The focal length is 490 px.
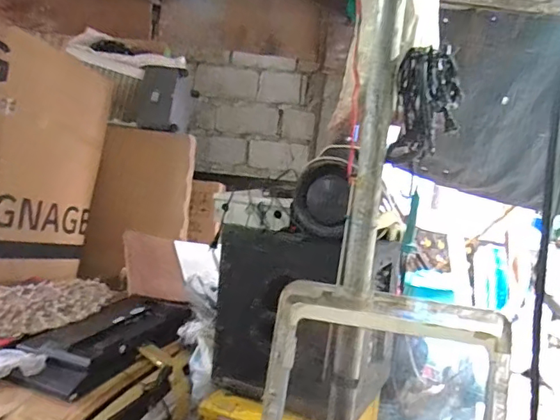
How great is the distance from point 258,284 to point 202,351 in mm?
359

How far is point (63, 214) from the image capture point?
2302 millimetres

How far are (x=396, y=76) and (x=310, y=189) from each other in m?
0.328

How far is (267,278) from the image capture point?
1.197 meters

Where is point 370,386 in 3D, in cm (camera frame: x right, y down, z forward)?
(22.9, 44.4, 122.8)

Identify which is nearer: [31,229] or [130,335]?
[130,335]

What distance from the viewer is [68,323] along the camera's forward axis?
5.041 ft

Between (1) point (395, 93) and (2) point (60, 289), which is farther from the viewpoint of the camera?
(2) point (60, 289)

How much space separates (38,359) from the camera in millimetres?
1325

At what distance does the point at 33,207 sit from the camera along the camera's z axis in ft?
7.001

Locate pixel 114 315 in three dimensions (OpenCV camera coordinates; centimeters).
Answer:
(-52.5, 33.7, 157.3)

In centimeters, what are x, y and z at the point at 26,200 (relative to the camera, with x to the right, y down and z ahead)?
(-106.5, -4.2, 209.0)

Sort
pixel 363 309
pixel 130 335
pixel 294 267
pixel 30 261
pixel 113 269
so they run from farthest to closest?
pixel 113 269
pixel 30 261
pixel 130 335
pixel 294 267
pixel 363 309

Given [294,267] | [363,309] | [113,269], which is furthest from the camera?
[113,269]

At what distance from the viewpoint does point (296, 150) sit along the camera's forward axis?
117.03 inches

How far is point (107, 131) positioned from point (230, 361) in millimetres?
1662

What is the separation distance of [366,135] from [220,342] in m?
0.683

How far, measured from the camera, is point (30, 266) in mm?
2031

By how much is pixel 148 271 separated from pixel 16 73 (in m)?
1.049

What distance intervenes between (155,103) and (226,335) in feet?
5.886

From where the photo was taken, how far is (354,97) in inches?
42.96

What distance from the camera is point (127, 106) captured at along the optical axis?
2788 millimetres

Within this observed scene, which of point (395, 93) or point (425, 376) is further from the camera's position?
point (425, 376)
